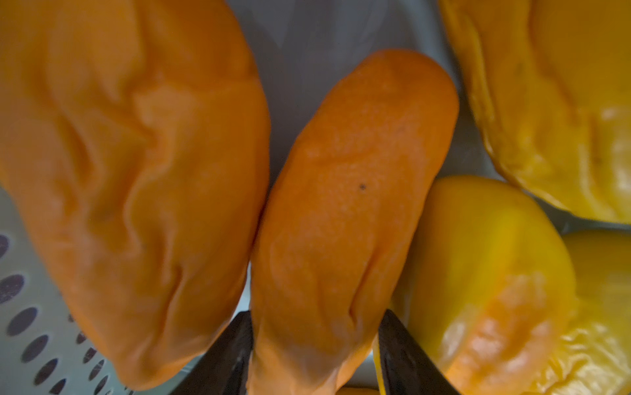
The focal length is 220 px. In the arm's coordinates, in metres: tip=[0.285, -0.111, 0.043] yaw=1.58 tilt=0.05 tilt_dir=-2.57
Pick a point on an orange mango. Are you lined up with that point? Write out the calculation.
Orange mango: at (341, 205)
Spot straight below the gripper: (314, 321)
Error right in the image ≈ 0.008 m
Error up in the image ≈ 0.059 m
Image right, in the arm's axes = (cos(yaw), sin(yaw)) = (cos(1.58), sin(1.58)) = (-0.009, 1.000)
Image up, in the arm's axes = (-sin(yaw), cos(yaw)) = (-1.000, -0.009)
Move = error right * image right + error up * image up = 0.008 * (-0.009, 1.000) + 0.059 * (-1.000, -0.009) = (-0.059, 0.007) m
New position = tip + move = (0.285, -0.111) + (-0.059, 0.007) = (0.226, -0.104) m
Distance to move = sqrt((-0.059)^2 + 0.007^2) = 0.059 m
Lined up (within 0.02 m)? 0.059 >= 0.02, so no
